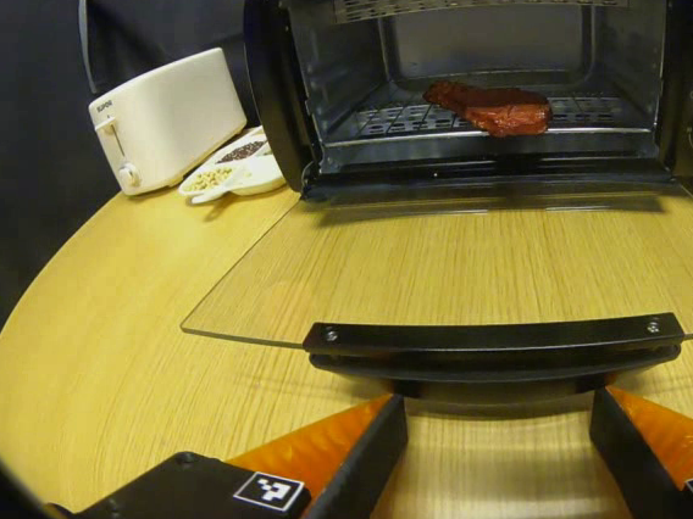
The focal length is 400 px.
**What's the range from the camera to the door handle located at [494, 340]?
Options: 176 mm | 413 mm | 270 mm | 115 mm**
115 mm

**i need the depth for the electric oven located at [508, 68]
Options: 722 mm | 365 mm | 184 mm**
365 mm

**Estimate depth: the spot at pixel [406, 506].
Options: 213 mm | 118 mm**
118 mm

**Compute the depth of the spot at pixel [323, 161] in camera coordinates.
Options: 494 mm | 282 mm | 866 mm**
282 mm

**How much distance lies between the door handle located at [494, 340] and the electric oven located at [508, 68], point to point?
Options: 992 mm | 393 mm | 624 mm | 1576 mm**
393 mm

**What distance separates the spot at pixel [366, 375] from the camera?
Options: 659 mm | 137 mm | 1447 mm | 300 mm**
137 mm

**The spot at pixel [177, 311]: more than 100 mm from the lens or not?
Options: No | Yes**
Yes

**ok so the spot at pixel [258, 403] and the spot at pixel [236, 356], which one is further away from the camera in this shot
Options: the spot at pixel [258, 403] | the spot at pixel [236, 356]**
the spot at pixel [236, 356]

